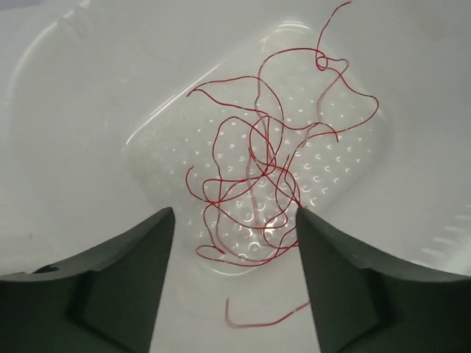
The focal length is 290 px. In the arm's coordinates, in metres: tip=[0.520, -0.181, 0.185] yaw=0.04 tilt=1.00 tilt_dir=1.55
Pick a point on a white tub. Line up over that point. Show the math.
White tub: pixel (97, 73)
Spot straight below the gripper: (222, 214)
Gap right in the picture ~ -0.099 m
Gap up in the picture ~ 0.104 m
Picture right, in the arm's axes = (cos(yaw), sin(yaw)) = (cos(0.04), sin(0.04)) = (0.999, 0.040)
Picture up, in the arm's axes = (-sin(yaw), cos(yaw)) = (-0.040, 0.999)
Move = gap right * picture right + gap up * picture up = -0.099 * (0.999, 0.040) + 0.104 * (-0.040, 0.999) = (-0.103, 0.100) m
New position = tip + move = (0.520, -0.181) + (-0.103, 0.100) = (0.417, -0.081) m
Distance to move = sqrt((-0.103)**2 + 0.100**2) = 0.144 m
Lined up to begin with (within 0.02 m)? 0.144 >= 0.02, so no
